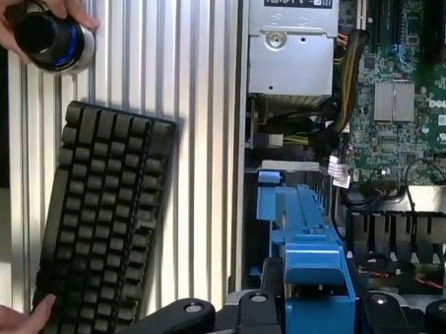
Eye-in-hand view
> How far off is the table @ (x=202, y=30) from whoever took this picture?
46.0 cm or so.
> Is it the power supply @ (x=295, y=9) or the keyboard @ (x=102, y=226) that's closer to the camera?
The power supply is nearer.
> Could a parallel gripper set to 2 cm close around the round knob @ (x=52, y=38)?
nope
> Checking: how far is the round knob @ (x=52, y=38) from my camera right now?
39.9 cm, roughly.
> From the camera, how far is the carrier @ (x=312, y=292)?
Looks like 11.5 cm.
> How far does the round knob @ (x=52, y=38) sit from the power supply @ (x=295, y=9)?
Around 27.2 cm, point to point.
